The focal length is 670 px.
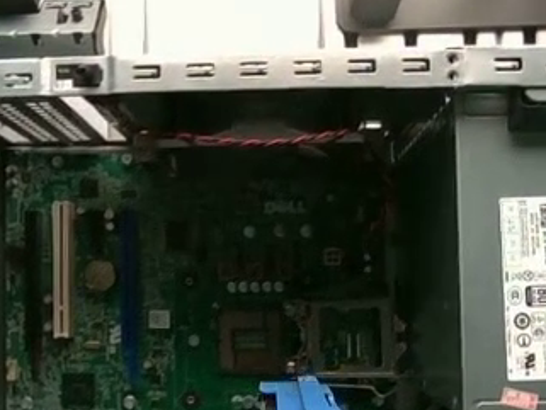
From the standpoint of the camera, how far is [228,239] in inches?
16.73

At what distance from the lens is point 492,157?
29.0 centimetres

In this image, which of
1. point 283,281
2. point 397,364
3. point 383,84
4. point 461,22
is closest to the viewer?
point 383,84

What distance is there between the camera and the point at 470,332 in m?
0.28

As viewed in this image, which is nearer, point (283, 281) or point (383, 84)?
point (383, 84)

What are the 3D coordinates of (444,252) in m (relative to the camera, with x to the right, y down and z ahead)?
(0.079, 0.022, 0.311)

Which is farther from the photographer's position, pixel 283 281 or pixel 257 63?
pixel 283 281

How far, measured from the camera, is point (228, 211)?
0.43m

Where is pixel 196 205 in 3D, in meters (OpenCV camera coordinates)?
(-0.049, 0.001, 0.428)

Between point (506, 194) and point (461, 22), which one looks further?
point (461, 22)

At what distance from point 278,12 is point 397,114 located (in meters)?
0.15

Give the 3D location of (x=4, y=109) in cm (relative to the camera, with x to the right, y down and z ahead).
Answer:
(-13.9, -4.9, 35.1)

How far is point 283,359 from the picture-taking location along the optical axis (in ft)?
1.36

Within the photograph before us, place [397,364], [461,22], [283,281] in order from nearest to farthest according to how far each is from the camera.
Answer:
[397,364] < [283,281] < [461,22]

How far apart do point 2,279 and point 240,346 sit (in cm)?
15.8

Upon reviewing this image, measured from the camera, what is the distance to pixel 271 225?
426mm

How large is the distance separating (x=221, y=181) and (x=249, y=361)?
0.12m

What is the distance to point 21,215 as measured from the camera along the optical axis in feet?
1.41

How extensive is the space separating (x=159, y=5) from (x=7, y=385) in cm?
26.9

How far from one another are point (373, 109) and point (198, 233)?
0.16 meters

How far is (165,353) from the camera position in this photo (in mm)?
417

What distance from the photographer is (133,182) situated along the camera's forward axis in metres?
0.43

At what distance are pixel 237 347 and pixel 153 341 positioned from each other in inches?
2.08
